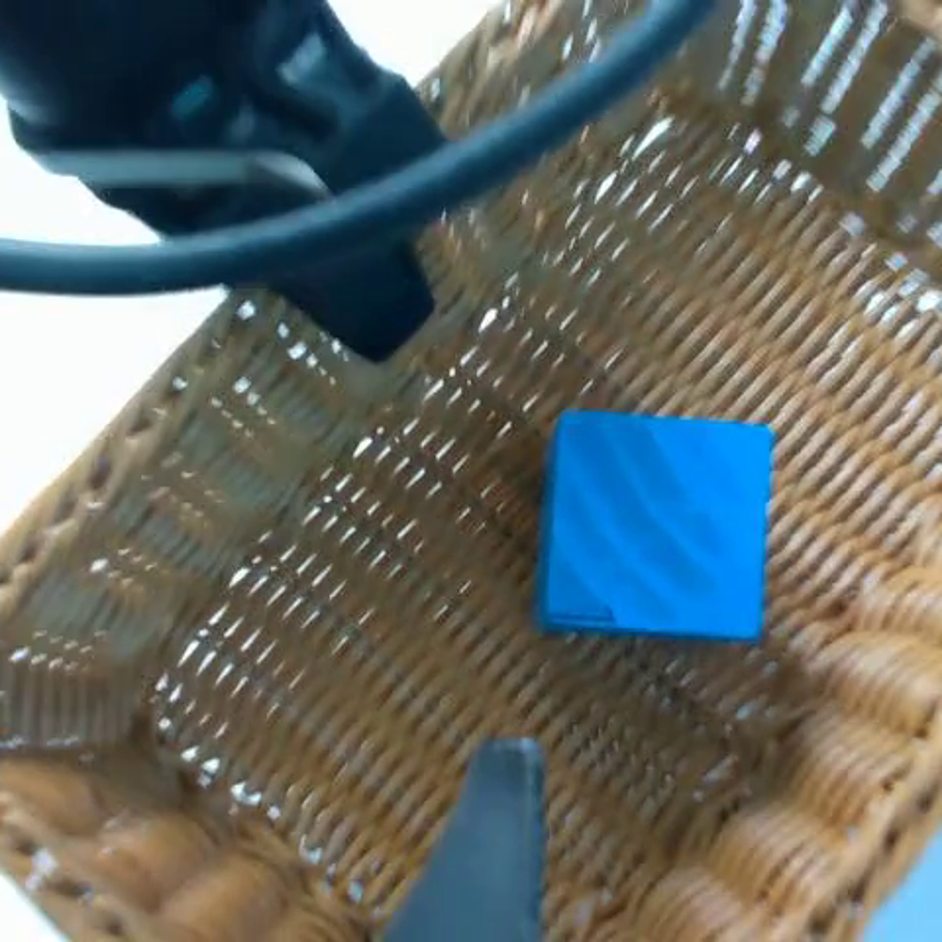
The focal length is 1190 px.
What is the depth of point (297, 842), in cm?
35.1
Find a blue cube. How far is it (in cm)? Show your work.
Location: (654, 501)
Opposite edges: (648, 635), (662, 418)
Span in the image = √((662 − 648)² + (635 − 418)²) = 217 px
Physical span ≈ 5.6 cm
Depth = focal length × physical span / span in the image = 1190 × 5.6 / 217 = 30.7 cm
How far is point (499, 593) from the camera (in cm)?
37.4
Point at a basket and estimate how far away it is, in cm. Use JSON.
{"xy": [209, 695], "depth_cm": 36.2}
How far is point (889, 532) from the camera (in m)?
0.378
